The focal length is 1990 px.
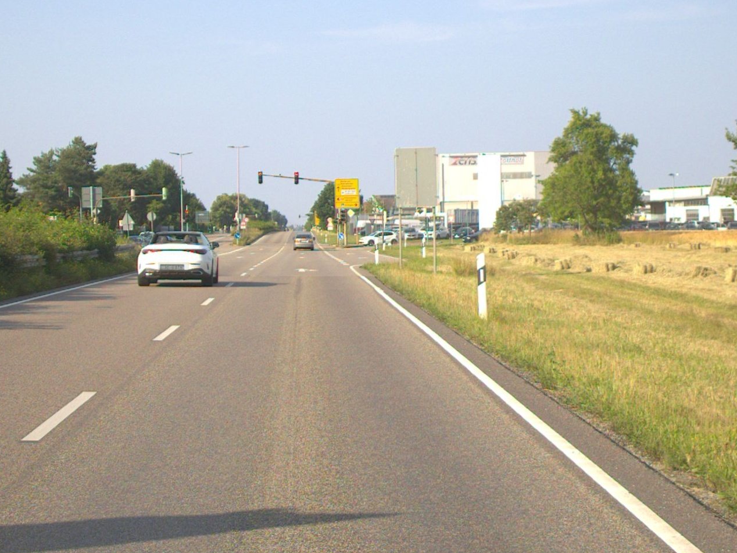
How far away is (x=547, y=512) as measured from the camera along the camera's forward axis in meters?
10.5

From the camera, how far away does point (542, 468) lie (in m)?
12.5

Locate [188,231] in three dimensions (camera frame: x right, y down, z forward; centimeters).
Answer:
(-456, -113, 5048)

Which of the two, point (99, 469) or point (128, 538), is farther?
point (99, 469)

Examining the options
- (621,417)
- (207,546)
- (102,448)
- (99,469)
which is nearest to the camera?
(207,546)

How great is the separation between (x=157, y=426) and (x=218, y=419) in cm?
62

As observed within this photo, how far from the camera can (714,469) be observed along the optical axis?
40.8 ft

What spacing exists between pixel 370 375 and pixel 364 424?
4694 millimetres

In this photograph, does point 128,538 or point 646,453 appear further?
point 646,453

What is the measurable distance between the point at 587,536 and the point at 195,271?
128 ft

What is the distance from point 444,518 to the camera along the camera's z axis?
10.3 meters

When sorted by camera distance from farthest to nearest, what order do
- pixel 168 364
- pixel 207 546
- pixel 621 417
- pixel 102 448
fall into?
pixel 168 364 > pixel 621 417 > pixel 102 448 > pixel 207 546

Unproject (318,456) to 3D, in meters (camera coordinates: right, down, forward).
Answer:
(-0.32, 1.15, 12.92)

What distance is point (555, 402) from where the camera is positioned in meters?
16.9

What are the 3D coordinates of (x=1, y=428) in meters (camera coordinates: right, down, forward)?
(-2.68, 1.10, 14.49)

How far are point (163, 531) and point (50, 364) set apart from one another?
11.3 meters

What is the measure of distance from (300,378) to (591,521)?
9.25 m

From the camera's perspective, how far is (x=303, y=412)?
52.2 feet

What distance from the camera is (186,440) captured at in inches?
547

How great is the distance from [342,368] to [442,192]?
4780cm

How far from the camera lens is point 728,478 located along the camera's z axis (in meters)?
11.8

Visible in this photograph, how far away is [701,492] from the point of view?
1170 centimetres
